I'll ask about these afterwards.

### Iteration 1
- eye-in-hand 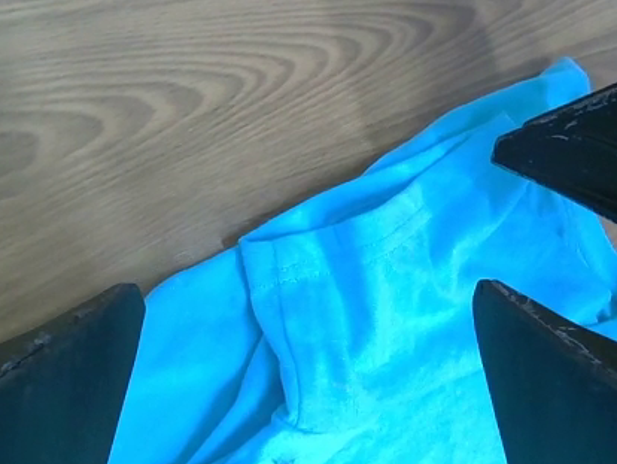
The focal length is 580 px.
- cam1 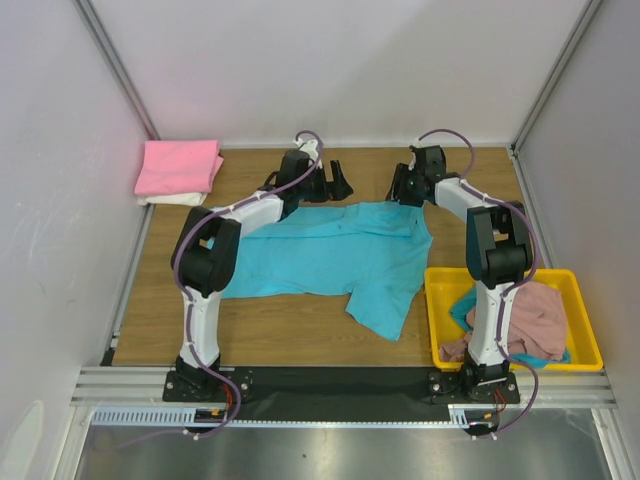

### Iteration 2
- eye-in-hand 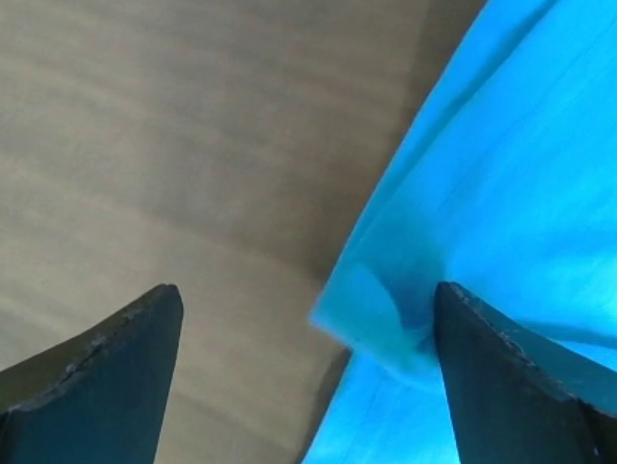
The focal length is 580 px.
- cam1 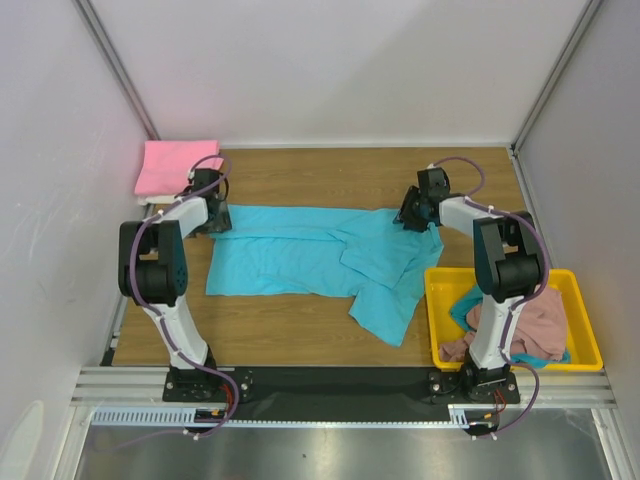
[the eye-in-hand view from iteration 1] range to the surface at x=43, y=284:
203 millimeters.
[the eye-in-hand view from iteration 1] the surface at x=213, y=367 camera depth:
226 millimeters.
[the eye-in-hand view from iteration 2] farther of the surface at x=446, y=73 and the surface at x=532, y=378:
The surface at x=446, y=73.
